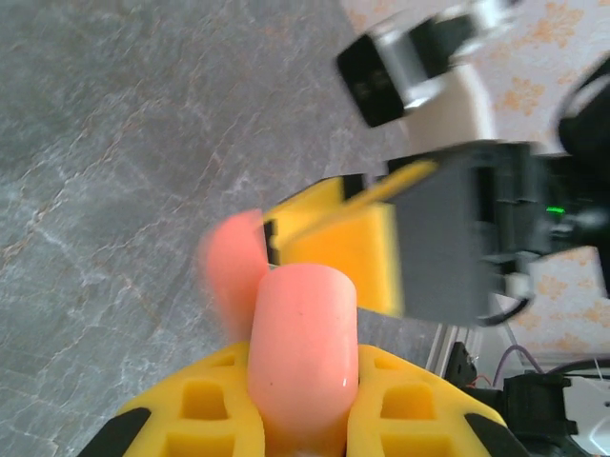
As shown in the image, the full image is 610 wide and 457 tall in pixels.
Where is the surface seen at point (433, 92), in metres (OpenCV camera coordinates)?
(0.059, -0.060, 0.165)

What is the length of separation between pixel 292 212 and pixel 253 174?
5.96 inches

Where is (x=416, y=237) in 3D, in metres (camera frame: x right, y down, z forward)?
(0.036, 0.003, 0.116)

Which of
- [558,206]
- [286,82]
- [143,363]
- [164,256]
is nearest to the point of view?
[558,206]

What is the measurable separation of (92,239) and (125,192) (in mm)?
38

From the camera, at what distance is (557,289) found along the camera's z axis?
2.188ft

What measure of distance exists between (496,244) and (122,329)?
0.21 m

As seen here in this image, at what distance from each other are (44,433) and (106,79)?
0.21 metres

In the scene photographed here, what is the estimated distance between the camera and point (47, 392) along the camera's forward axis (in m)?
0.19

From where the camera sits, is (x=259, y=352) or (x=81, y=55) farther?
(x=81, y=55)

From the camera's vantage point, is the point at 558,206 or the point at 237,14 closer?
the point at 558,206

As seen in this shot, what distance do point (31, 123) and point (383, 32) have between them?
0.647 feet

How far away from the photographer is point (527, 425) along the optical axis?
405 millimetres

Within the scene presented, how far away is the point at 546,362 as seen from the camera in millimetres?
745

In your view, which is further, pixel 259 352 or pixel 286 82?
pixel 286 82

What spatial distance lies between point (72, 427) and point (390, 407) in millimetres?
199

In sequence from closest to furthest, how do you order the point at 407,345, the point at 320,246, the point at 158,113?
the point at 320,246
the point at 158,113
the point at 407,345

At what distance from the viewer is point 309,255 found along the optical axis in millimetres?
121

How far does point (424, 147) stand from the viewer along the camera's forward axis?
0.19 m

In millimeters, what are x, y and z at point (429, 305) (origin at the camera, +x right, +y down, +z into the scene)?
(41, 24, 119)

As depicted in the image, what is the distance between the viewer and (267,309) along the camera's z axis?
70 millimetres

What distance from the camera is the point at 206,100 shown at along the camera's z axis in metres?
0.31

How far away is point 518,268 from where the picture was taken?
5.69 inches
